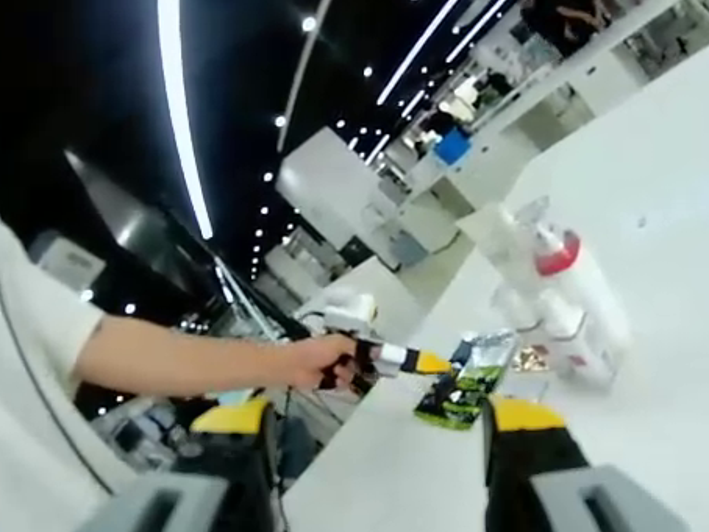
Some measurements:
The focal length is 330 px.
Prompt: Is it the case that the spot at (197,208) lies farther from the camera than the spot at (389,94)? (yes/no)
Response: No

Prompt: Check if the spot at (363,58) is closer to camera than the spot at (419,122). (yes/no)
Response: Yes

Prompt: The spot at (308,242) — depth?
Response: 5.00 meters

Prompt: For the spot at (311,177) and the spot at (188,122), which is farther from the camera?
Response: The spot at (311,177)

Prompt: Can you estimate how far the spot at (419,122) is from the spot at (188,122)?
Response: 3.57 meters

Prompt: The spot at (389,94) to the spot at (197,208), how far?
Response: 3.49 meters

